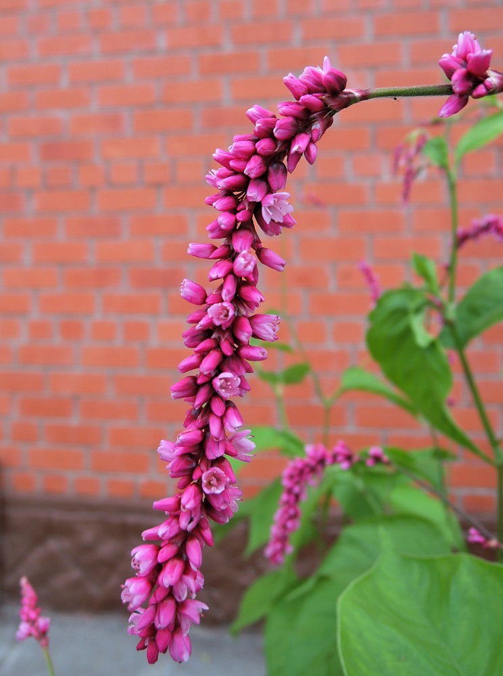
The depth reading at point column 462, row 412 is 3.40 meters.
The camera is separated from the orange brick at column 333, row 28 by 3.40 meters.
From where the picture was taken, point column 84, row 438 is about 3.76 meters away.
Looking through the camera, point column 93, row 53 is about 3.63 meters away.
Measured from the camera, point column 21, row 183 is 3.76 meters away.
